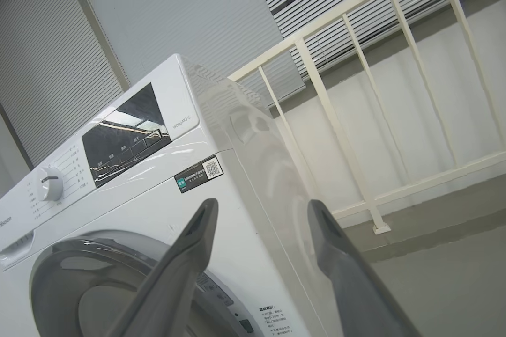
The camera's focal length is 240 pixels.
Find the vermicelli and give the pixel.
can't see any vermicelli
